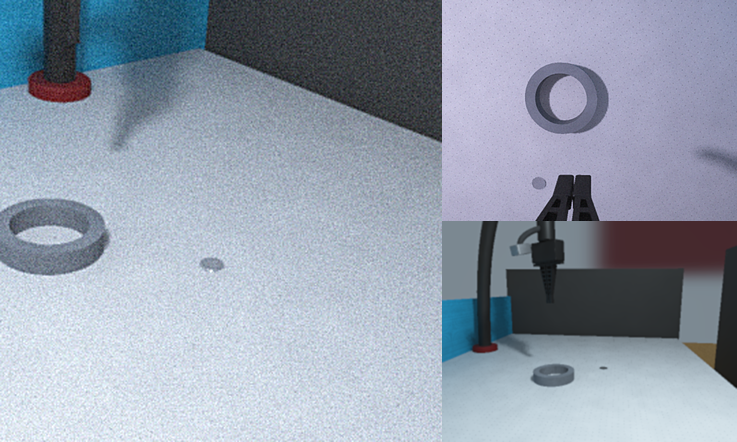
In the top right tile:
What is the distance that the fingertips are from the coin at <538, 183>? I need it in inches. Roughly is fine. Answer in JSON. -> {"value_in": 10}
